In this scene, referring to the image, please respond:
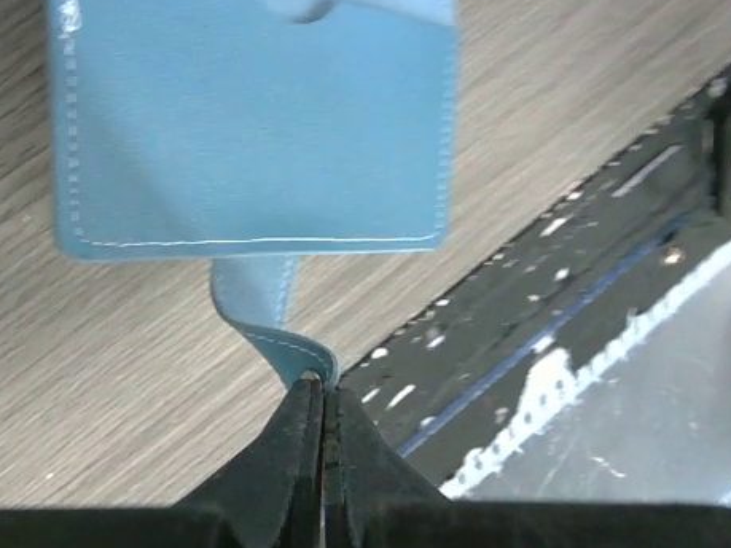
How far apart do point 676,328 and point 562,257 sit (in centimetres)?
13.3

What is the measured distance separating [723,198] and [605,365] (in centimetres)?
9.8

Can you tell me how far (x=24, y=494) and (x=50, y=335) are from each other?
5.5 cm

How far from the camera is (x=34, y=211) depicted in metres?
0.160

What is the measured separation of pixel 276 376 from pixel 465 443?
0.123 meters

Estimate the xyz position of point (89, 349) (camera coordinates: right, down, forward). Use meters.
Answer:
(-0.076, 0.021, 0.186)

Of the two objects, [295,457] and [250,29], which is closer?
[295,457]

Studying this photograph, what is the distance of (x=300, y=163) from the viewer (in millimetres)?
159

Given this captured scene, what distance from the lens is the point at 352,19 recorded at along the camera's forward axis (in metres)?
0.162

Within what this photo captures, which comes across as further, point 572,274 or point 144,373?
point 572,274

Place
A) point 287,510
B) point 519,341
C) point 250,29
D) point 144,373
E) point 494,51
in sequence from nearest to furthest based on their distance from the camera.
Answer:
1. point 287,510
2. point 250,29
3. point 144,373
4. point 494,51
5. point 519,341

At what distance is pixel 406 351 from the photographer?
26.6cm

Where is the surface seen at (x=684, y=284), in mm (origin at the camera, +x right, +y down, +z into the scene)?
(165, 6, 366)

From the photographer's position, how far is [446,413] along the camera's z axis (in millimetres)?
299

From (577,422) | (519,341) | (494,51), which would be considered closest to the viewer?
(494,51)

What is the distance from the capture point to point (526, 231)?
0.274 meters

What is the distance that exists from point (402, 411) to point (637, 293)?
0.459ft

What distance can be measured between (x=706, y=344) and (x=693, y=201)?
0.429ft

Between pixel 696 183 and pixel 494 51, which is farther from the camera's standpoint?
pixel 696 183

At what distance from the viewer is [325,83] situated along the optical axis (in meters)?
0.160

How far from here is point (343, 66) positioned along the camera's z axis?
163 mm

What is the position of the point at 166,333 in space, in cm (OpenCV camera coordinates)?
(-5.8, 1.8, 19.8)

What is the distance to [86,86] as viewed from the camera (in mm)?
129
